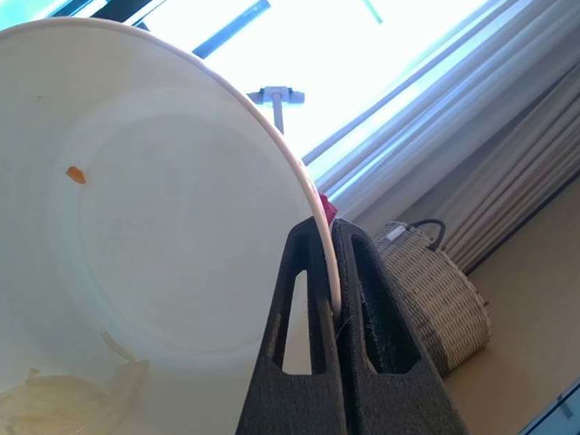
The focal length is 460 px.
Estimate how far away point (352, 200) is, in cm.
164.4
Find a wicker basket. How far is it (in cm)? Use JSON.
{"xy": [439, 296], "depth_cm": 123.7}
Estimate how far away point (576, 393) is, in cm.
84.0
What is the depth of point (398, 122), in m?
1.657
